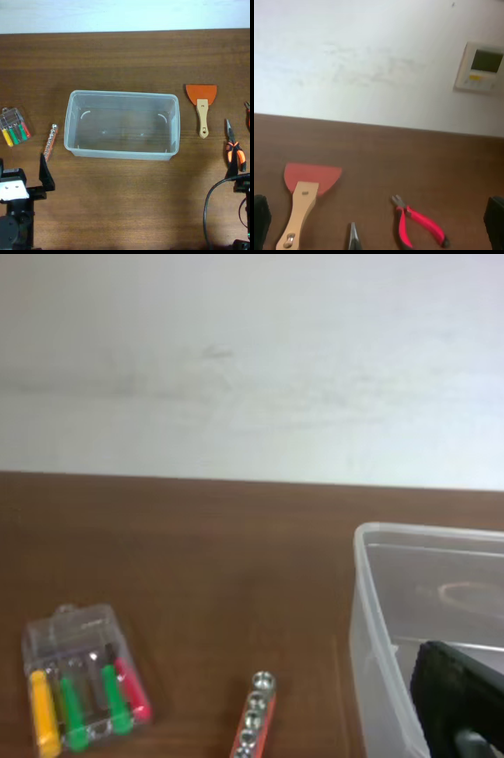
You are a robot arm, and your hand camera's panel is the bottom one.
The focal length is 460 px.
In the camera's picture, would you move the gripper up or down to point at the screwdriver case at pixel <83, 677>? Looks like down.
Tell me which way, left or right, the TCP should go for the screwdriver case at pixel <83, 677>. Going by the photo, left.
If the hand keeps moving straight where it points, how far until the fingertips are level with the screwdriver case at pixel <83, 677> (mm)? About 166 millimetres, forward only.
